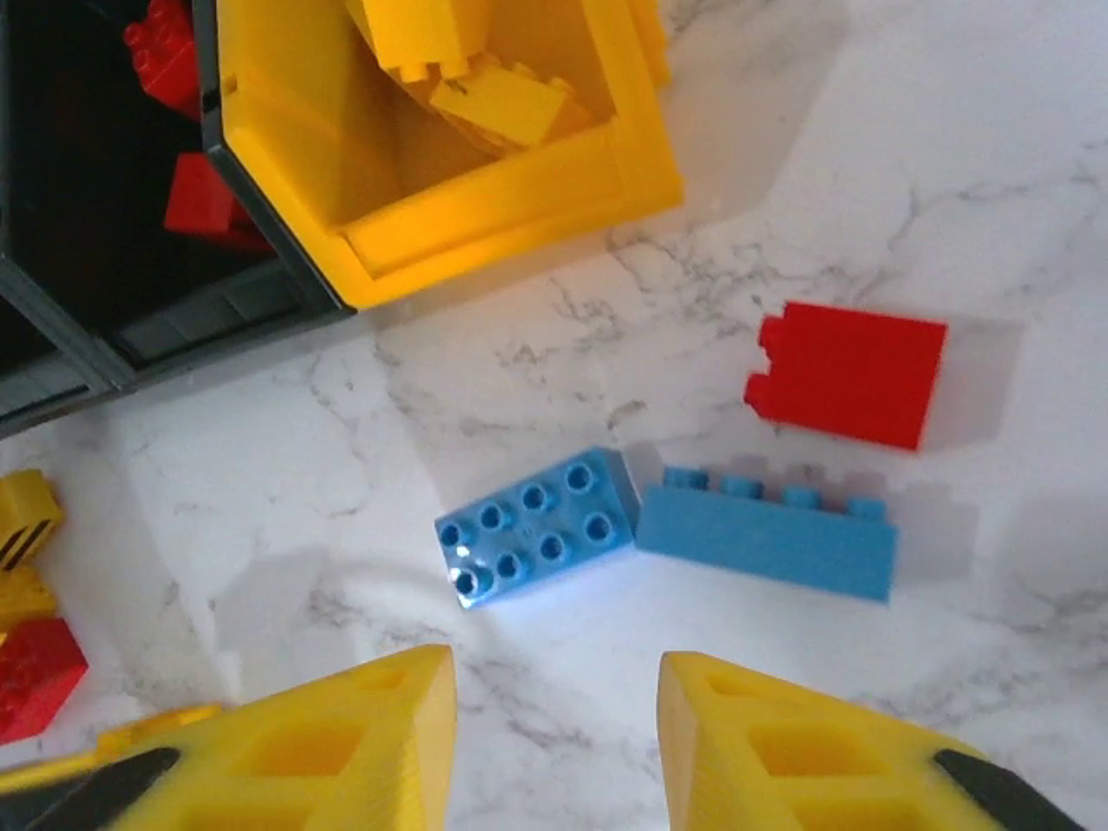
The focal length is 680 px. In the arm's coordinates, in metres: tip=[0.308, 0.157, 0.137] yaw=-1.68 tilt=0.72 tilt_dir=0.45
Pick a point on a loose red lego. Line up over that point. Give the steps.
Loose red lego: at (852, 373)
Going straight down, the gripper lands at: (734, 602)
Error right in the picture ≈ 0.038 m
Error up in the picture ≈ 0.059 m
Picture right, in the arm's axes = (cos(yaw), sin(yaw)) = (cos(-1.68), sin(-1.68)) = (-0.109, -0.994)
Picture up, in the arm's axes = (-sin(yaw), cos(yaw)) = (0.994, -0.109)
Move = error right × picture right + error up × picture up = 0.038 × (-0.109, -0.994) + 0.059 × (0.994, -0.109) = (0.055, -0.044) m
New position = tip + move = (0.308, 0.157) + (0.055, -0.044) = (0.363, 0.113) m
Distance to move = √(0.055² + (-0.044)²) = 0.070 m
Lined up before the move (within 0.02 m)? 0.070 ≥ 0.02, so no
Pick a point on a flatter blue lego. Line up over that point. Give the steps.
Flatter blue lego: at (771, 534)
Going straight down, the gripper lands at: (734, 602)
Error right in the picture ≈ 0.016 m
Error up in the picture ≈ 0.020 m
Picture right, in the arm's axes = (cos(yaw), sin(yaw)) = (cos(-1.68), sin(-1.68)) = (-0.109, -0.994)
Picture up, in the arm's axes = (-sin(yaw), cos(yaw)) = (0.994, -0.109)
Move = error right × picture right + error up × picture up = 0.016 × (-0.109, -0.994) + 0.020 × (0.994, -0.109) = (0.018, -0.018) m
New position = tip + move = (0.308, 0.157) + (0.018, -0.018) = (0.326, 0.139) m
Distance to move = √(0.018² + (-0.018)²) = 0.025 m
Lined up before the move (within 0.02 m)? 0.025 ≥ 0.02, so no
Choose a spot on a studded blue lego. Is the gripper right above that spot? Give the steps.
Studded blue lego: at (537, 549)
Going straight down, the gripper lands at: (734, 602)
Error right in the picture ≈ -0.054 m
Error up in the picture ≈ 0.015 m
Picture right, in the arm's axes = (cos(yaw), sin(yaw)) = (cos(-1.68), sin(-1.68)) = (-0.109, -0.994)
Picture up, in the arm's axes = (-sin(yaw), cos(yaw)) = (0.994, -0.109)
Move = error right × picture right + error up × picture up = -0.054 × (-0.109, -0.994) + 0.015 × (0.994, -0.109) = (0.021, 0.052) m
New position = tip + move = (0.308, 0.157) + (0.021, 0.052) = (0.329, 0.209) m
Distance to move = √(0.021² + 0.052²) = 0.056 m
Lined up (within 0.02 m)? 0.056 ≥ 0.02, so no
